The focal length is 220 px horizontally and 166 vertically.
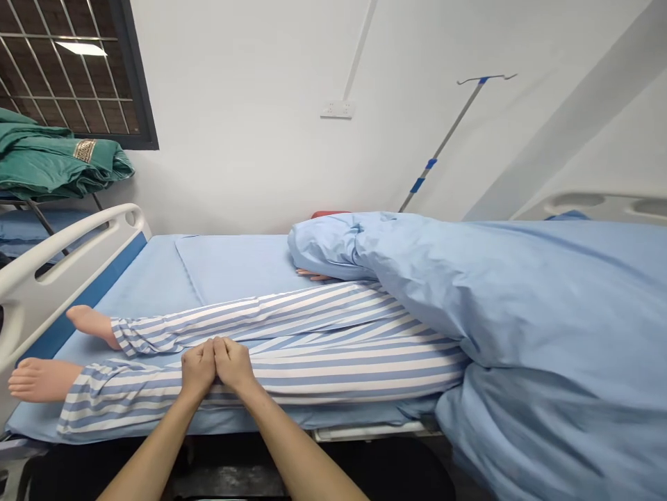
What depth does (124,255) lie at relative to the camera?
59.0 cm

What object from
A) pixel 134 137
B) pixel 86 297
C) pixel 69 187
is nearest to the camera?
pixel 86 297

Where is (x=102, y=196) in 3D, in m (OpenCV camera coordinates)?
(-1.292, -0.427, 0.863)

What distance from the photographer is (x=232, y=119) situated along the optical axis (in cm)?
101.7

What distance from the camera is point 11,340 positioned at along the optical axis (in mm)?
211

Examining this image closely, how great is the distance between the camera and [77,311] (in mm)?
283

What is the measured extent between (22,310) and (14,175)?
2.258 feet

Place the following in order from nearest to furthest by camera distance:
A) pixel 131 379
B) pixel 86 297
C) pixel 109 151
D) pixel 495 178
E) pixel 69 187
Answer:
pixel 131 379
pixel 86 297
pixel 69 187
pixel 109 151
pixel 495 178

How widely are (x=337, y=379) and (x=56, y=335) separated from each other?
635mm

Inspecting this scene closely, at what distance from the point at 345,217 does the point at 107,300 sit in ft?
2.817

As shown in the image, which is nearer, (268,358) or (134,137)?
(268,358)

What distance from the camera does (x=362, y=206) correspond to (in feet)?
5.347

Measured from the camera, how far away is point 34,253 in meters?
0.253

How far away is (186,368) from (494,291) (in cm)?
53.6

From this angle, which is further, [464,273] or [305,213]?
[305,213]

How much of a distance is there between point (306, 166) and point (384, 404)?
1.436 metres

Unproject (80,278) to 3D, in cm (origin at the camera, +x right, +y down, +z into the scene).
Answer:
(-63.6, 10.0, 36.6)

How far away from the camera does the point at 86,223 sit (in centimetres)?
40.0

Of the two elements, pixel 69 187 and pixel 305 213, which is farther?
pixel 305 213

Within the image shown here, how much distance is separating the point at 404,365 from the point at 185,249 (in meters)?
0.851

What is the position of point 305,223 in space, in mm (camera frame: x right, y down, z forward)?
(-95, -127, 801)

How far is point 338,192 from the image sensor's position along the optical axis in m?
1.590

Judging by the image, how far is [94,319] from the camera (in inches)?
12.43
